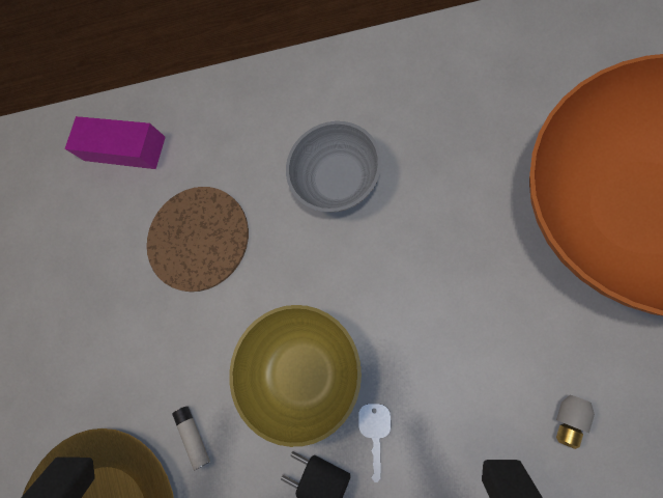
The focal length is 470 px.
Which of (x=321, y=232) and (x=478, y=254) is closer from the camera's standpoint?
(x=478, y=254)

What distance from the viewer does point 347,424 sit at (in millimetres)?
380

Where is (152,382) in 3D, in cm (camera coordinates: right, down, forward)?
(-16.1, 12.0, 42.3)

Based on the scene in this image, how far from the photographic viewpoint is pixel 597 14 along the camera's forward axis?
0.423 meters

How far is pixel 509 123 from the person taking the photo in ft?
1.359

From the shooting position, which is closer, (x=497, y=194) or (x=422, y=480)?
(x=422, y=480)

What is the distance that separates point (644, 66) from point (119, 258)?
47.6cm

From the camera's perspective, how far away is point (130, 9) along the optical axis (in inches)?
57.34

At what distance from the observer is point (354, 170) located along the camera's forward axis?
0.429m

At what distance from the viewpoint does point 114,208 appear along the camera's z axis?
477 mm

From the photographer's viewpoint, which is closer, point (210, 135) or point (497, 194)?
point (497, 194)

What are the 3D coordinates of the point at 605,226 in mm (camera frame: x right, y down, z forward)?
(218, -18, 373)

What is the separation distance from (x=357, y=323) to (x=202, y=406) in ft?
0.504

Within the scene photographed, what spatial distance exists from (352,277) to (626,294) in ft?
0.674

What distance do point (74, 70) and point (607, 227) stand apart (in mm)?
1564

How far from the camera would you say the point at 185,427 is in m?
0.392

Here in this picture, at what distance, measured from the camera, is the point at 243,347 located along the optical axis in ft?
1.277
